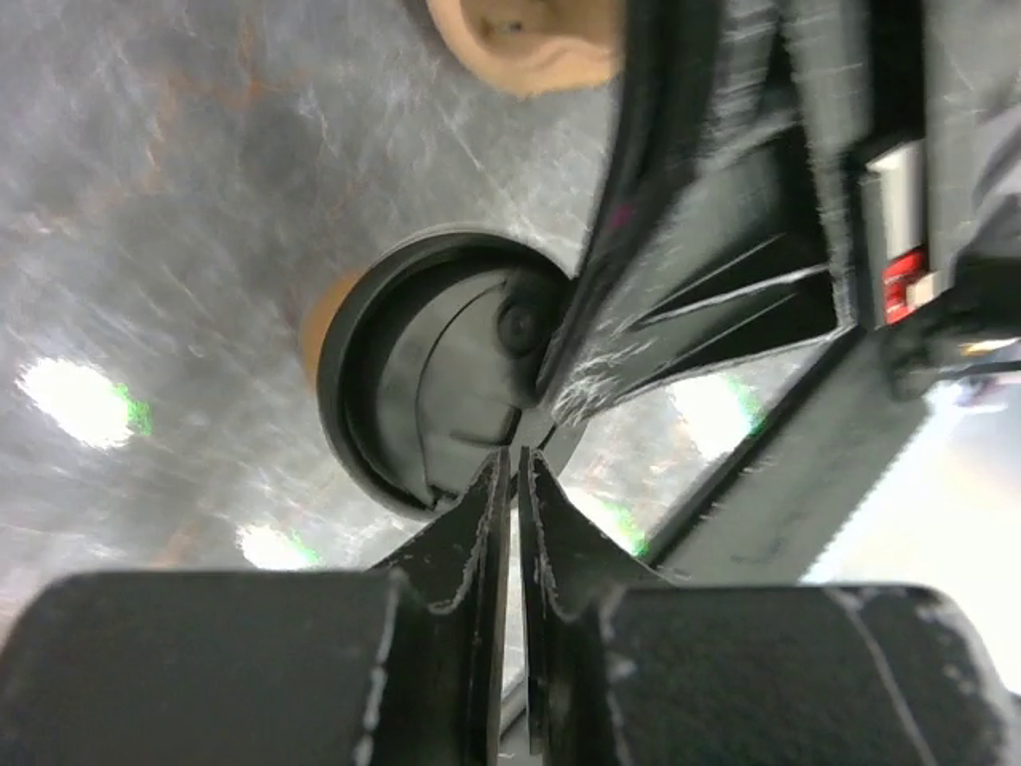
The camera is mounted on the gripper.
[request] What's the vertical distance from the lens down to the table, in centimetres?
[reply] 26.1
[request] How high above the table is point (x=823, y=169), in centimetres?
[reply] 17.8
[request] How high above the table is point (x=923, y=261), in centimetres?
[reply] 18.2
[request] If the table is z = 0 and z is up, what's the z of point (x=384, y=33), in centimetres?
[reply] 0.0
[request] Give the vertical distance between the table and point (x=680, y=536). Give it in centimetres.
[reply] 0.0
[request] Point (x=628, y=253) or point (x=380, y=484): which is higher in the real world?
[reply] point (x=628, y=253)
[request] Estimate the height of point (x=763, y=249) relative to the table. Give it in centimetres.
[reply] 15.5
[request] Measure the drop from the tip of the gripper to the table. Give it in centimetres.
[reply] 13.6
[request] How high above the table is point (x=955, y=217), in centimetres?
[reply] 18.9
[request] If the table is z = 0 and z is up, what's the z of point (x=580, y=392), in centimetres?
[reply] 12.7
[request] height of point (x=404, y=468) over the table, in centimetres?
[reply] 10.8
